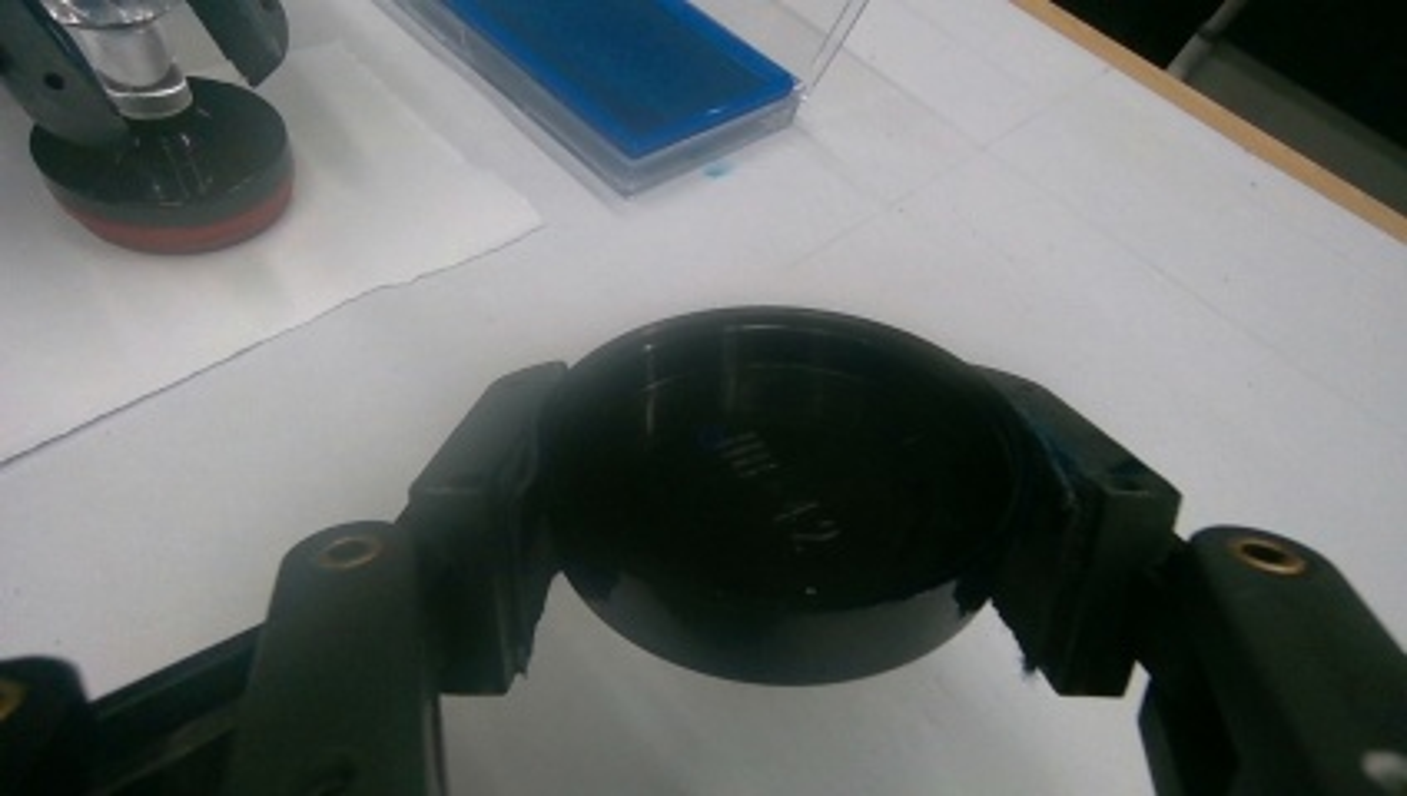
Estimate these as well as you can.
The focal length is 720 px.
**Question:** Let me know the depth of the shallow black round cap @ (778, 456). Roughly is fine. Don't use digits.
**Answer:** One hundred four millimetres.

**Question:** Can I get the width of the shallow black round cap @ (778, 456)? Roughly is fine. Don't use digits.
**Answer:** Fifty-six millimetres.

